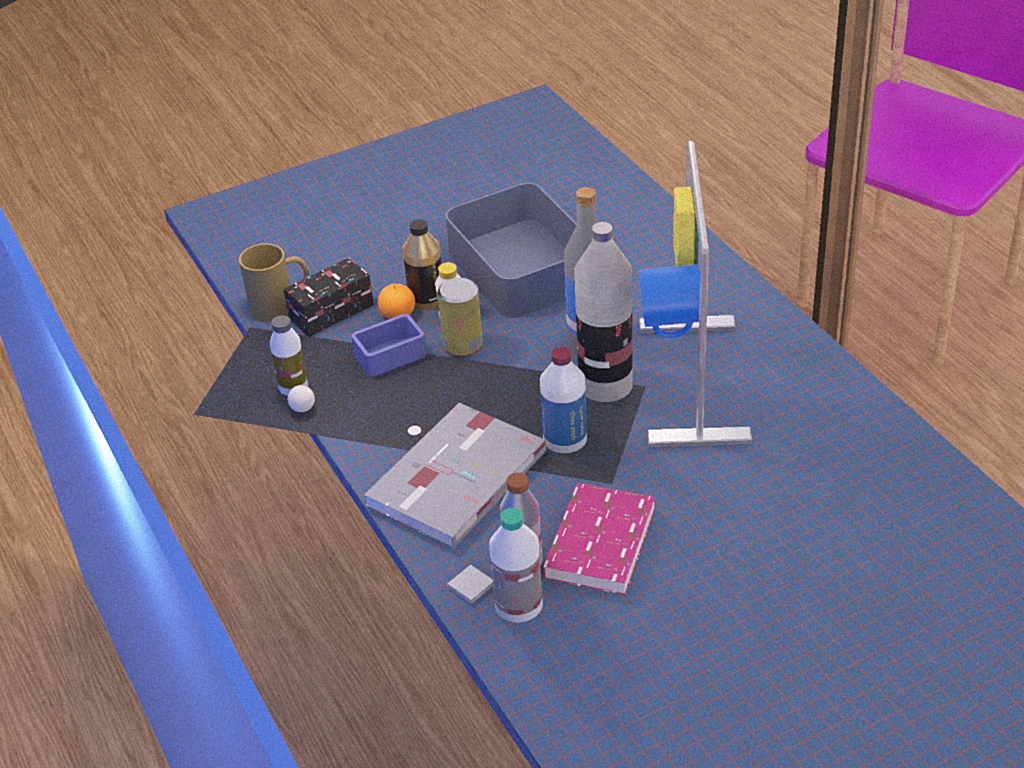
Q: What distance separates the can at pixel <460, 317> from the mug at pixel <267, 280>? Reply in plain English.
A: The distance is about 0.35 meters.
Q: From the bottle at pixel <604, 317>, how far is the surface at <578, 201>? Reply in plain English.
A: About 0.19 meters.
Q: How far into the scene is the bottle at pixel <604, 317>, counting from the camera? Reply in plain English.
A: About 2.47 meters from the camera.
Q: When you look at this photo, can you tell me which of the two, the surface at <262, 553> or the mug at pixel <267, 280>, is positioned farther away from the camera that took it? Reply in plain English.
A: I'd go with the surface at <262, 553>.
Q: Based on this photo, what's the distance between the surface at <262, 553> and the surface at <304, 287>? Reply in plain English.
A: approx 0.97 meters
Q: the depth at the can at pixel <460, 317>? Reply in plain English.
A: Close to 2.63 meters.
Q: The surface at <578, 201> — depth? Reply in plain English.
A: Somewhere near 2.50 meters.
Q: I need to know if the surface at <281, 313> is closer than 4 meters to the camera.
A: yep
